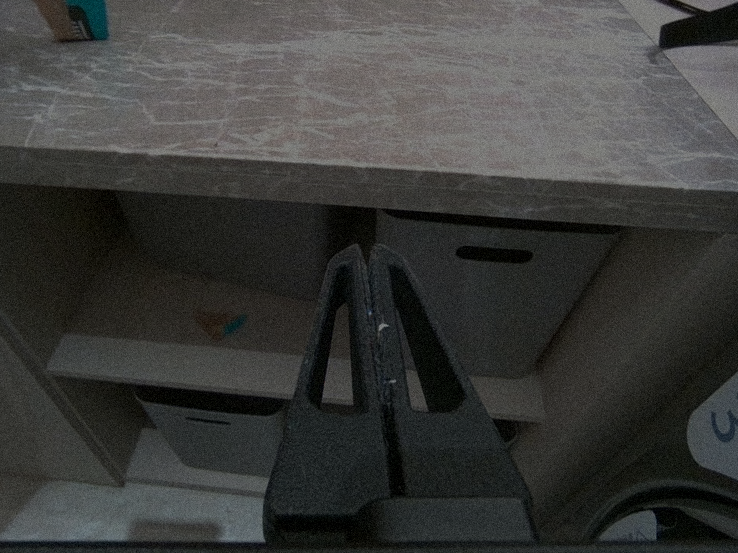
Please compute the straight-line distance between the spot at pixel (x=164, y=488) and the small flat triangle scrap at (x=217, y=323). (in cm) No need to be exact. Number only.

48

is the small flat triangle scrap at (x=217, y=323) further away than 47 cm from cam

yes

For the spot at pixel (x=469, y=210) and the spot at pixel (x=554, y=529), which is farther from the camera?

spot at pixel (x=554, y=529)

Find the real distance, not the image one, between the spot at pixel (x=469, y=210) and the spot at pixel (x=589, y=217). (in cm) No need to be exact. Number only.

9

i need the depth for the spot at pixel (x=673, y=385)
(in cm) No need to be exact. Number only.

51

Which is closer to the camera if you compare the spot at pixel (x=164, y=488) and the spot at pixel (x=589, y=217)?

spot at pixel (x=589, y=217)

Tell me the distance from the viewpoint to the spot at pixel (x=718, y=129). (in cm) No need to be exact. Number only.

41

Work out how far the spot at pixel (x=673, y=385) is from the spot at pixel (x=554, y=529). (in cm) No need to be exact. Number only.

42

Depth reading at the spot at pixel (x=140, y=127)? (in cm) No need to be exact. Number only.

36

